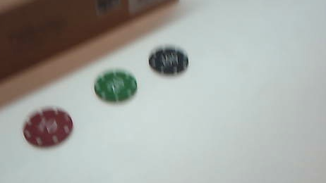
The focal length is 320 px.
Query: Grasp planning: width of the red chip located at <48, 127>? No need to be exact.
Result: 4 centimetres
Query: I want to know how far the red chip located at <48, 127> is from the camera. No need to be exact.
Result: 26 centimetres
